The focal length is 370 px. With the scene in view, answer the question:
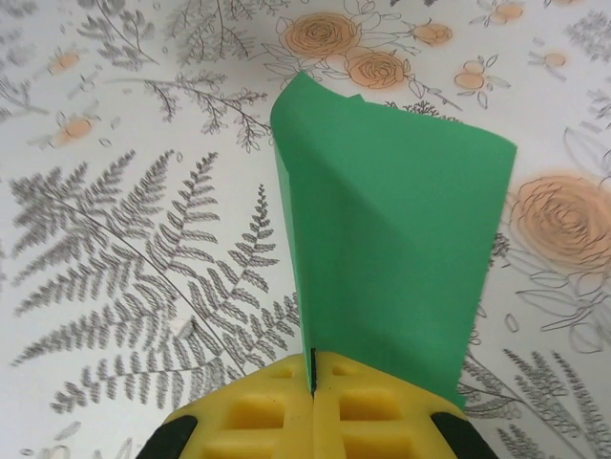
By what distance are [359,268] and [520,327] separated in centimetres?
5.2

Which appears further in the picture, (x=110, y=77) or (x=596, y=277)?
(x=110, y=77)

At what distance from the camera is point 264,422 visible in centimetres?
7.1

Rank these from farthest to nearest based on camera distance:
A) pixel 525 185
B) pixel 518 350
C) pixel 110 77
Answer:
pixel 110 77, pixel 525 185, pixel 518 350

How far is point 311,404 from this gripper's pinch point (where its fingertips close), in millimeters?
27

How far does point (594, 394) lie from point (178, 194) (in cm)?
15.3

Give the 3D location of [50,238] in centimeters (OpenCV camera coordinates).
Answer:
(-10.1, 0.4, 14.5)

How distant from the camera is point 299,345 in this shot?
0.117m

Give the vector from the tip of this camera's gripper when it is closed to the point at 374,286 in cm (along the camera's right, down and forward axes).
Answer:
(2.0, -1.7, 2.6)

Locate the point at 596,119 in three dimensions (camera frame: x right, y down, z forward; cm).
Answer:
(11.9, -4.5, 15.2)

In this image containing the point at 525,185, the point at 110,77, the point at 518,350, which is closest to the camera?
the point at 518,350

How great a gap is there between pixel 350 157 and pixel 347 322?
0.212 feet

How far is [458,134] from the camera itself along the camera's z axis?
14.9cm

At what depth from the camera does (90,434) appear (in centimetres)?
10.8

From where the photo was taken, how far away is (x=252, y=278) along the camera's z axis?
0.129m

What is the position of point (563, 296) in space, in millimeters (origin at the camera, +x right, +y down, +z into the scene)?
(81, 21, 117)

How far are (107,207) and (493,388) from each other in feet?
0.497

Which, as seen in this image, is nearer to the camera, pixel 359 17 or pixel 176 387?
pixel 176 387

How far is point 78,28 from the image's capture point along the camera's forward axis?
0.721ft

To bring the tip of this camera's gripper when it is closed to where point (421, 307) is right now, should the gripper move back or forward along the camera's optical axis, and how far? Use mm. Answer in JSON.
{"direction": "forward", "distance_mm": 23}

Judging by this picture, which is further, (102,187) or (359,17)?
(359,17)

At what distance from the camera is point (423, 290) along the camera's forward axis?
0.118 metres

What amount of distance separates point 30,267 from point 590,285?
196 millimetres

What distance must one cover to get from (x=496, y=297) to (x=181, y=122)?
5.82 inches

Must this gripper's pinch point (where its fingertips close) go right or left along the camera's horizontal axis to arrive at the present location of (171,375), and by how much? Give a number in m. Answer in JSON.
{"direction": "left", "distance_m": 0.044}

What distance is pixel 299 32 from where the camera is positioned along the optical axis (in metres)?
0.199

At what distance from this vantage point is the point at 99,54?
0.671 ft
